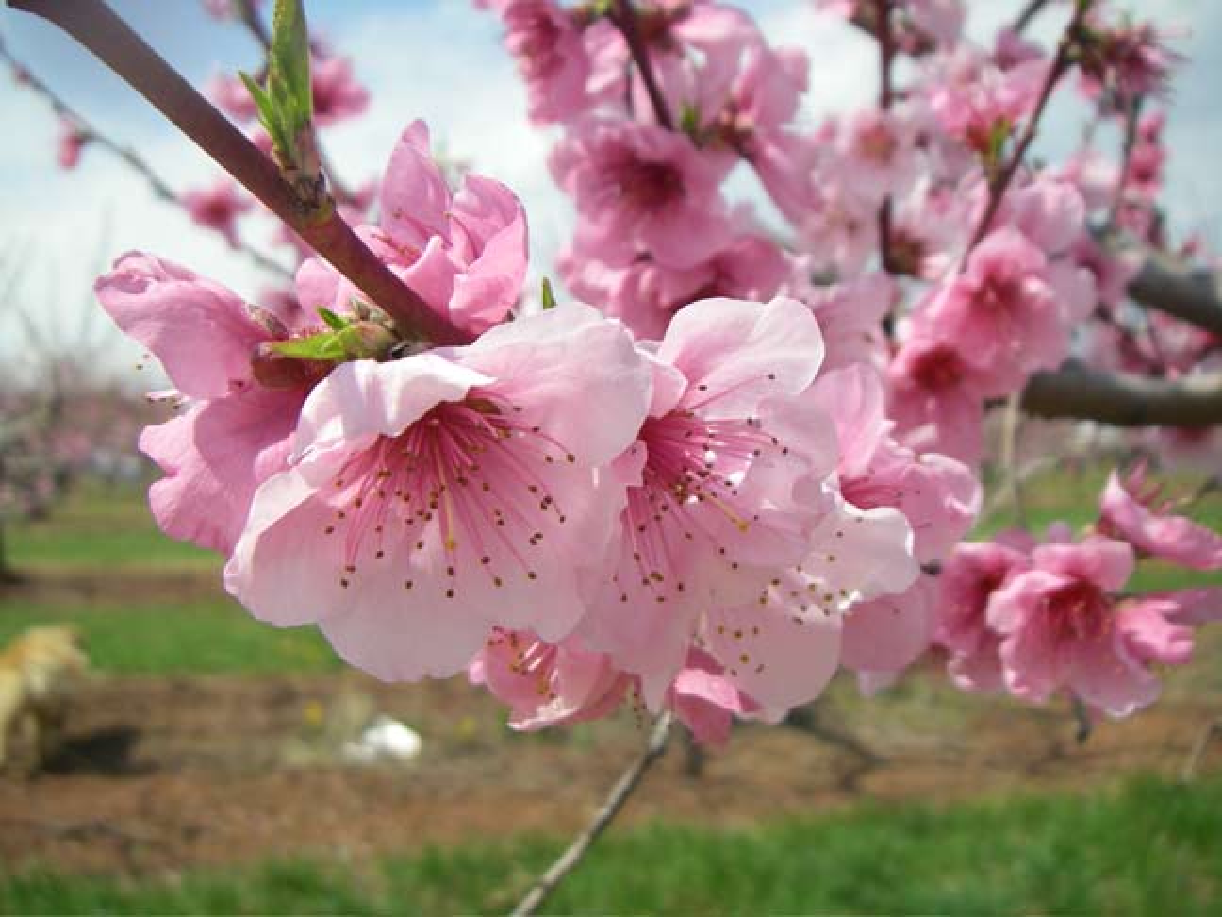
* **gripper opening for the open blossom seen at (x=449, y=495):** 1.5 inches
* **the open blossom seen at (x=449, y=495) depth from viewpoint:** 5.2 inches
